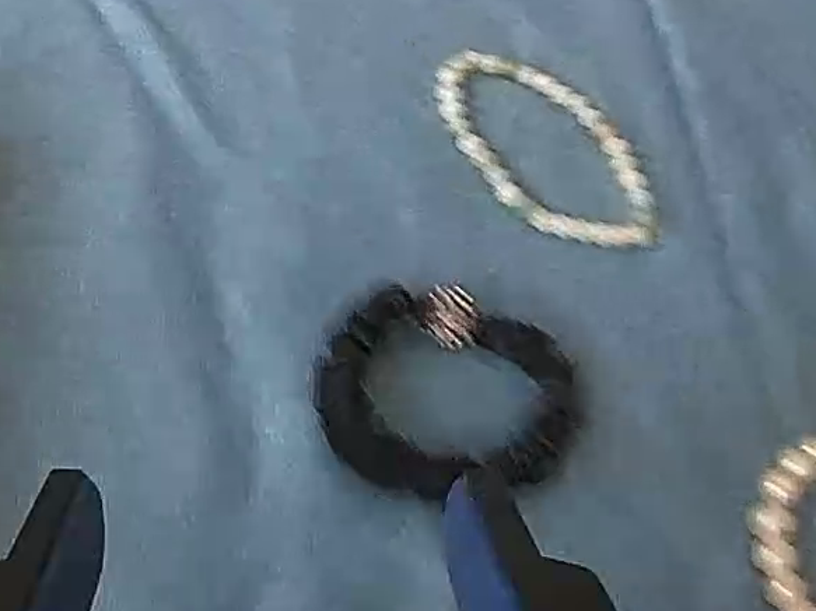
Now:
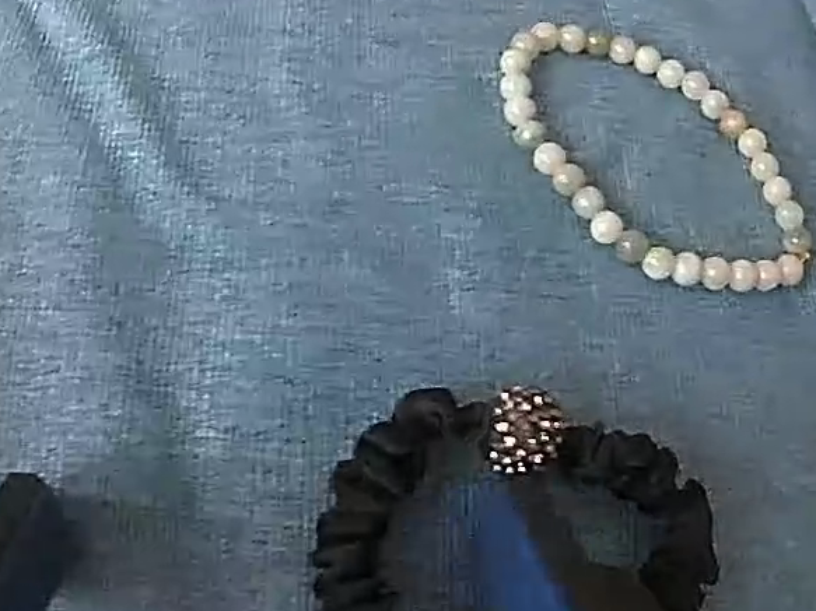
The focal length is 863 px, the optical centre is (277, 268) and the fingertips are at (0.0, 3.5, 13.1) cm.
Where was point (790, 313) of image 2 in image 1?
[635, 263]
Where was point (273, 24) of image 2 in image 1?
[275, 30]
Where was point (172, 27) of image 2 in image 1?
[202, 25]
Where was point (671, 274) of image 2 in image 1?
[552, 229]
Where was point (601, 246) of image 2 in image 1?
[504, 206]
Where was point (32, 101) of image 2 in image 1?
[97, 71]
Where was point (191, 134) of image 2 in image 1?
[219, 105]
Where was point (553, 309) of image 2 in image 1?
[471, 244]
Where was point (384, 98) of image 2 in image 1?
[355, 92]
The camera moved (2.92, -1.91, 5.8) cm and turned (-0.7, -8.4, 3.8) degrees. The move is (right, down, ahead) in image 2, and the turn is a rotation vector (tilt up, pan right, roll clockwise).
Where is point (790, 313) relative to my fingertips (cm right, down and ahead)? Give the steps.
In image 1: (635, 263)
Lens distortion: too large to triangulate
Estimated depth ~ 13.6 cm
Right of the camera ~ 9.3 cm
Down from the camera ~ 0.8 cm
From the fingertips = (right, down, depth) - fingertips = (9.3, 0.8, 13.6) - (0.0, 3.5, 13.1) = (9.3, -2.7, 0.5) cm
Between the fingers? no
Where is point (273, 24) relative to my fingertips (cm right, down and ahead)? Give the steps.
In image 1: (275, 30)
Lens distortion: small
With the camera's turn undone = (275, 30) rotated by (0.7, 8.4, -3.8) degrees = (386, 13)
Disparity in x = 386 - 273 = 113 px
Pixels from centre = 386 - 277 = 109 px
Depth = (focal length * move right - pixels from centre * move ahead) / disparity = (863 * 2.92 - 109 * 5.8) / 113 = (2519.96 - 632.2) / 113 = 1887.76 / 113 = 16.7 cm
Right of the camera ~ -0.1 cm
Down from the camera ~ -4.9 cm
From the fingertips = (right, down, depth) - fingertips = (-0.1, -4.9, 16.7) - (0.0, 3.5, 13.1) = (-0.1, -8.4, 3.6) cm
Between the fingers? no
